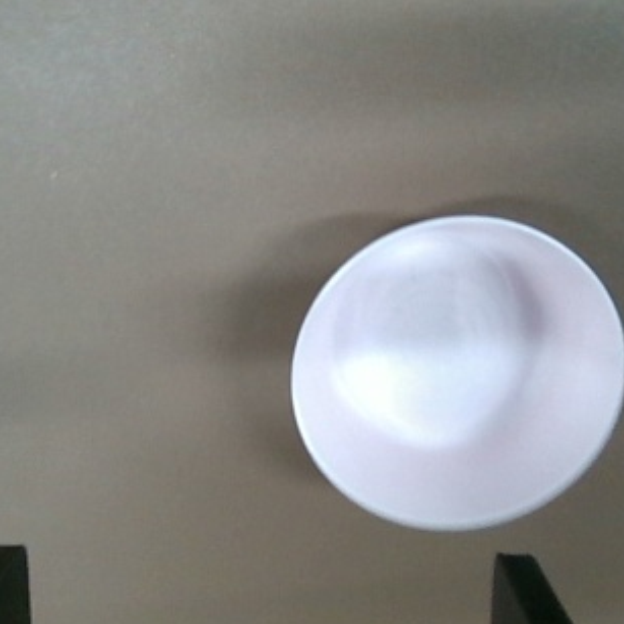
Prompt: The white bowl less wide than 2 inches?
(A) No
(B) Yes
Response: (A)

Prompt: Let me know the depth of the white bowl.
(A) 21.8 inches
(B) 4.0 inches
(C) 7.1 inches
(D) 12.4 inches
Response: (D)

